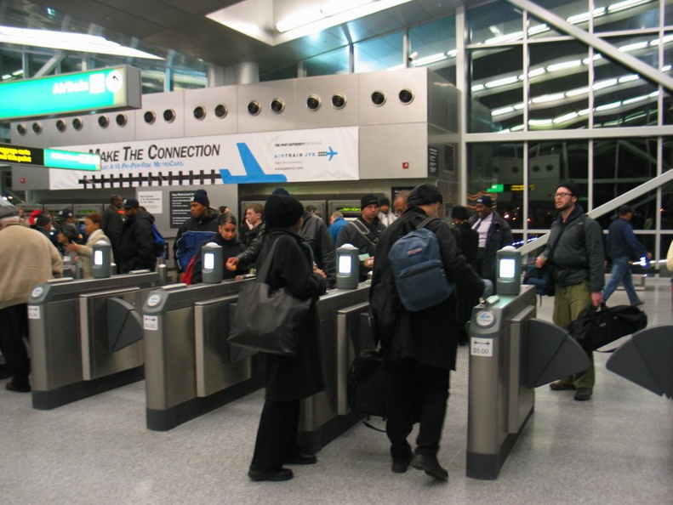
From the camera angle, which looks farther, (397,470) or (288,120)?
(288,120)

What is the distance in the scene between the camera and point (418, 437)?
3.38 meters

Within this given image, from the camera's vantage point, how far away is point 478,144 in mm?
12977

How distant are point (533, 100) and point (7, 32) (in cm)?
1075

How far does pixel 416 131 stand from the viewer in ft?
35.6

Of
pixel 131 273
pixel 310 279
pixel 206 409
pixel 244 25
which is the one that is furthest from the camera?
pixel 244 25

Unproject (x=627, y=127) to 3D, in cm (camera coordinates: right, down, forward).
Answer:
(564, -242, 1237)

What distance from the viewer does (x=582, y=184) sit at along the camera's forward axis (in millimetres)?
12773

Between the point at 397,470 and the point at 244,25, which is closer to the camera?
the point at 397,470

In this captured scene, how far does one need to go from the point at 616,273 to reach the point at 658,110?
5241mm

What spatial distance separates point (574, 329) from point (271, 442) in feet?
6.88

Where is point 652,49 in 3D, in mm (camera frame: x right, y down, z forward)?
(6209, -3991, 12547)

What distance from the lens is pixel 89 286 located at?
5.15 m

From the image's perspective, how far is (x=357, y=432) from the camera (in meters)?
4.29

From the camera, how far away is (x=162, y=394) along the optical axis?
423 cm

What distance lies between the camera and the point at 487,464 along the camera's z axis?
3.40 m

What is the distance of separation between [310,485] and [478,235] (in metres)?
3.86

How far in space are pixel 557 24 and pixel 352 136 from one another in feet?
16.3

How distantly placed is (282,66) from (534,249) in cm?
678

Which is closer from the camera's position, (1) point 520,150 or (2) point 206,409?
(2) point 206,409

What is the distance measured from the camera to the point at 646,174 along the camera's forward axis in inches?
491

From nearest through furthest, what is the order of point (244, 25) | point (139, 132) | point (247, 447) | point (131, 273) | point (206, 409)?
point (247, 447) < point (206, 409) < point (131, 273) < point (244, 25) < point (139, 132)

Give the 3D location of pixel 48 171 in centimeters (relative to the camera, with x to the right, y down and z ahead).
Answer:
(-651, -184, 1441)
